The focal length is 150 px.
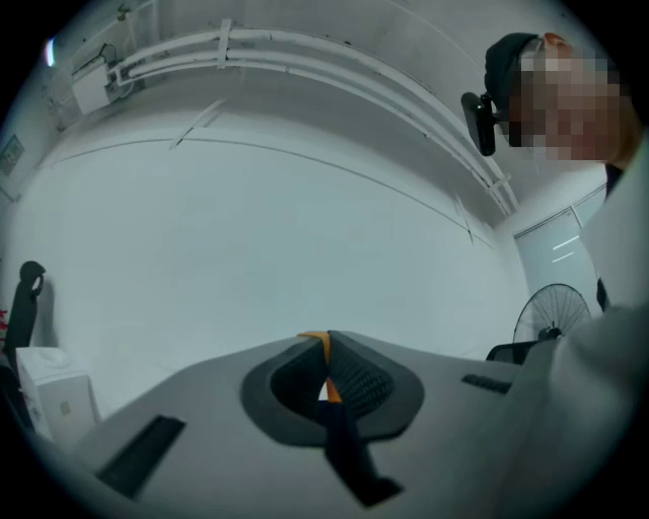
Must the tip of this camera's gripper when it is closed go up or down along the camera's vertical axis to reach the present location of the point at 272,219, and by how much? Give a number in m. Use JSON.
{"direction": "up", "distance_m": 0.221}

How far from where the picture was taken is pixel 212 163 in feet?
1.883

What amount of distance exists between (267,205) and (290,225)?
13.7cm

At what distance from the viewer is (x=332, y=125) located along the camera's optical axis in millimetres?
1029

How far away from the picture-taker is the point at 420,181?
1.152 metres

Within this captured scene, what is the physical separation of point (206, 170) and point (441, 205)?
5.527 ft

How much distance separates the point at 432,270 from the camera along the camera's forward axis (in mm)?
797

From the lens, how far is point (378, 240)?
724 millimetres

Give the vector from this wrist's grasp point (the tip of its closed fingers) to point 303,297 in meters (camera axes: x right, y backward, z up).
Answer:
(-0.086, -0.418, -0.076)

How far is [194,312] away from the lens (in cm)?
39.0

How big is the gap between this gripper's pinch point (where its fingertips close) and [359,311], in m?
0.500

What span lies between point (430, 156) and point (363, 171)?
1.454 m

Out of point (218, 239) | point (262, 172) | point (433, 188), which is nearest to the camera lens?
point (218, 239)

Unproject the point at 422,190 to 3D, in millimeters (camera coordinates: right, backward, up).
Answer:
(821, -1107, 604)

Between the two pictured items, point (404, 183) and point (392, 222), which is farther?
point (404, 183)

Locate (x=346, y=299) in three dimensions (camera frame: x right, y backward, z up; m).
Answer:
(0.079, -0.573, -0.149)

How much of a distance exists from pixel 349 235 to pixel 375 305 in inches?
12.75

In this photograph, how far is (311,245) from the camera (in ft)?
1.976

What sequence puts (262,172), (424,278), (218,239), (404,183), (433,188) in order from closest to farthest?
1. (218,239)
2. (262,172)
3. (424,278)
4. (404,183)
5. (433,188)

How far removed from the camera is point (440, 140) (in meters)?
0.910

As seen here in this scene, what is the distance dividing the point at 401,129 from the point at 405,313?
2.154m

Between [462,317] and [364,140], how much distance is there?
5.128ft

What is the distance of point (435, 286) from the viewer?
2.509 feet

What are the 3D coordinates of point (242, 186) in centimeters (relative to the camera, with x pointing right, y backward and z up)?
(-36.7, -59.0, 33.3)

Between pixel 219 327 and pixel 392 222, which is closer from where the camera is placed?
pixel 219 327

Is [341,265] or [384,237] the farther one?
[384,237]

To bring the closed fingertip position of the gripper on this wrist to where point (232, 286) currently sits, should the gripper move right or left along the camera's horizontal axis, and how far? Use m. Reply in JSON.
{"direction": "left", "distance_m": 0.319}
